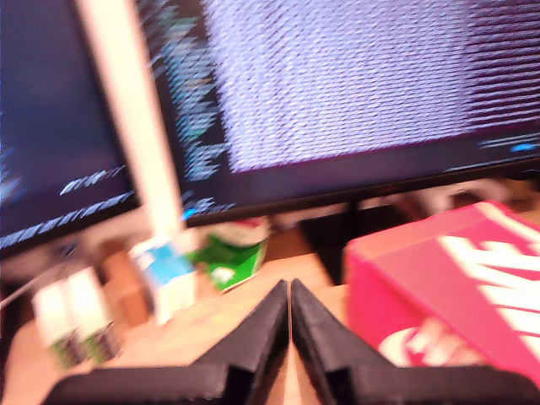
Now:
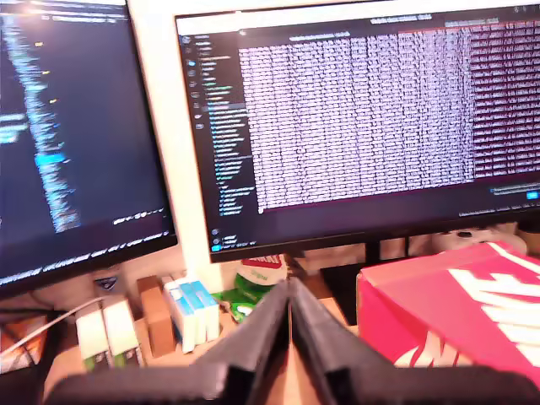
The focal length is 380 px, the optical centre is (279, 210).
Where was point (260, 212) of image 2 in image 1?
[235, 172]
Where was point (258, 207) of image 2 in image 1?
[233, 166]
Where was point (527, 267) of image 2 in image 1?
[525, 232]
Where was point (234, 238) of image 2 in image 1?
[208, 201]
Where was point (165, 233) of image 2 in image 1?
[127, 195]
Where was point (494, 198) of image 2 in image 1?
[485, 151]
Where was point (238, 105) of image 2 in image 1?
[205, 44]
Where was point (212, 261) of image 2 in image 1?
[187, 226]
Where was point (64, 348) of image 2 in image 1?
[26, 322]
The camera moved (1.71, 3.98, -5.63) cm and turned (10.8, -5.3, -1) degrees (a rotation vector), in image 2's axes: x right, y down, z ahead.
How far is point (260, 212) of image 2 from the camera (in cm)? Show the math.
In image 1: (235, 172)
Lens distortion: small
Corrected for the turn = (235, 172) rotated by (-10.8, 5.3, 1) degrees = (271, 243)
Shift in y = 243 - 212 = 31 px
Pixels from centre = 243 - 210 = 33 px
Depth = (focal length * move down - pixels from centre * move ahead) / shift = (380 * 3.98 - 33 * (-5.63)) / 31 = (1512.4 - (-185.79)) / 31 = 1698.19 / 31 = 54.8 cm
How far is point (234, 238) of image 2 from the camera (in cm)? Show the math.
In image 1: (208, 201)
Lens distortion: small
Corrected for the turn = (208, 201) rotated by (-10.8, 5.3, 1) degrees = (243, 272)
Shift in y = 272 - 238 = 34 px
Pixels from centre = 272 - 210 = 62 px
Depth = (focal length * move down - pixels from centre * move ahead) / shift = (380 * 3.98 - 62 * (-5.63)) / 34 = (1512.4 - (-349.06)) / 34 = 1861.46 / 34 = 54.7 cm
